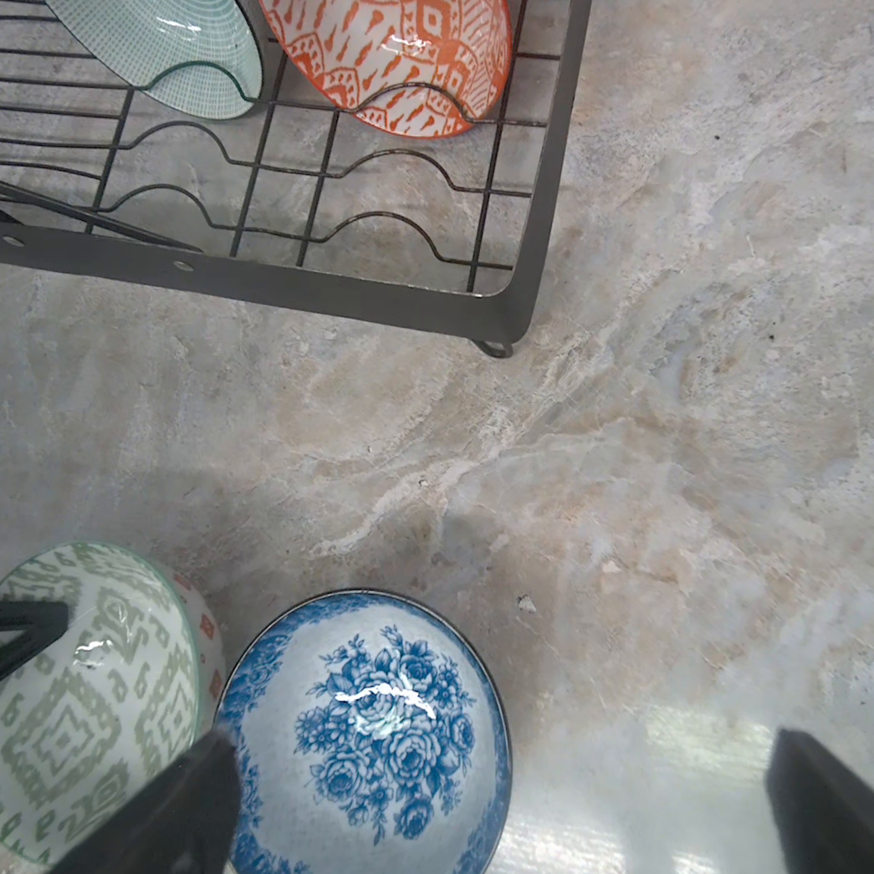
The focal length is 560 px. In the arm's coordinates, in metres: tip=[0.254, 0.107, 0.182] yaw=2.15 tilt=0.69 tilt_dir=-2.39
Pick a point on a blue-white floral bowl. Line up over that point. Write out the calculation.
Blue-white floral bowl: at (370, 757)
Spot straight below the gripper: (552, 639)
Offset right in the picture ~ -0.082 m
Offset up in the picture ~ -0.047 m
Picture right, in the arm's axes = (cos(yaw), sin(yaw)) = (cos(2.15), sin(2.15)) = (-0.547, 0.837)
Picture up, in the arm's axes = (-sin(yaw), cos(yaw)) = (-0.837, -0.547)
Move = offset right * picture right + offset up * picture up = -0.082 * (-0.547, 0.837) + (-0.047) * (-0.837, -0.547) = (0.084, -0.043) m
New position = tip + move = (0.254, 0.107) + (0.084, -0.043) = (0.338, 0.064) m
Distance to move = sqrt(0.084**2 + (-0.043)**2) = 0.094 m
Lined up to begin with (within 0.02 m)? 0.094 >= 0.02, so no
